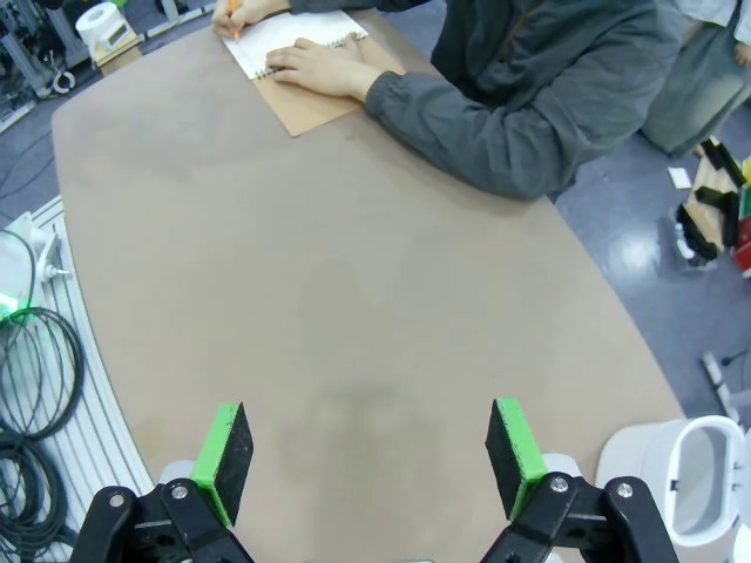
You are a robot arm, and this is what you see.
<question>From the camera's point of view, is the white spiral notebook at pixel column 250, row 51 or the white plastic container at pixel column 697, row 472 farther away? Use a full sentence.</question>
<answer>Between the white plastic container at pixel column 697, row 472 and the white spiral notebook at pixel column 250, row 51, the object deeper in the scene is the white spiral notebook.</answer>
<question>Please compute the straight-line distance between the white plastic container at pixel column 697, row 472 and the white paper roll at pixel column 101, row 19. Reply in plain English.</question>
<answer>Straight-line distance, the white plastic container at pixel column 697, row 472 to the white paper roll at pixel column 101, row 19: 226.9 cm.</answer>
